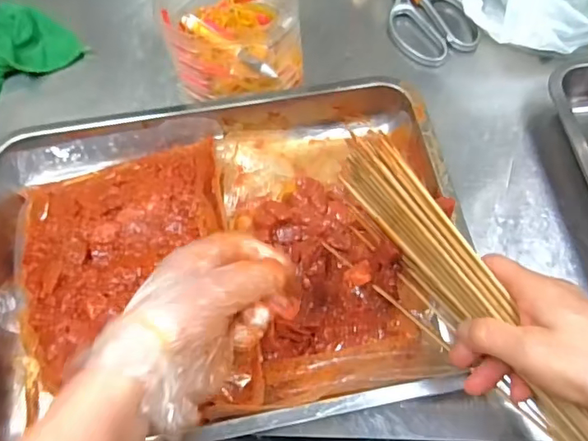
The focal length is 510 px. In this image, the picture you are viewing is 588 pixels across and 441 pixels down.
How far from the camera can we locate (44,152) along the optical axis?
49.3 centimetres

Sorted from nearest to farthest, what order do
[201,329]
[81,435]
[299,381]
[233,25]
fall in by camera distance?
[81,435], [201,329], [299,381], [233,25]

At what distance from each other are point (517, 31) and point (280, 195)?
0.914 ft

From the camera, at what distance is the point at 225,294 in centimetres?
30.6

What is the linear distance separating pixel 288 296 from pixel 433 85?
41.0 centimetres

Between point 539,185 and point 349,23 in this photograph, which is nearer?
point 539,185

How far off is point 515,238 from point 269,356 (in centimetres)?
24.1

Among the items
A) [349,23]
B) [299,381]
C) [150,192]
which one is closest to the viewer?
[299,381]

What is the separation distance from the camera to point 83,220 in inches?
17.87

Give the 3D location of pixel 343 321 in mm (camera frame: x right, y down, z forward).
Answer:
(42, 83, 421)

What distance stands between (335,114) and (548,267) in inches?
9.66

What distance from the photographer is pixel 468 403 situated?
0.387 meters

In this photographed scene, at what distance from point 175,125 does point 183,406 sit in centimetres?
28.6

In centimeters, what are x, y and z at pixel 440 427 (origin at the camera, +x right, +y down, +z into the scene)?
(11.3, 15.9, 38.5)

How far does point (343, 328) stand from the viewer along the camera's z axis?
0.418m

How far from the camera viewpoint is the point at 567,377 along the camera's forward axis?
0.241 m

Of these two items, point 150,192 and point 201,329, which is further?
point 150,192

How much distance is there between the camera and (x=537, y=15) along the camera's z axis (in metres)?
0.475

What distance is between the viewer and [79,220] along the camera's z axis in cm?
45.5

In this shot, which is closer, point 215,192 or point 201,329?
point 201,329

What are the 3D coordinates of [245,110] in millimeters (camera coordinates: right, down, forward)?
(-45, -106, 497)

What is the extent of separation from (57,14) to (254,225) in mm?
364

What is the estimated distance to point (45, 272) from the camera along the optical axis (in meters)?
0.443
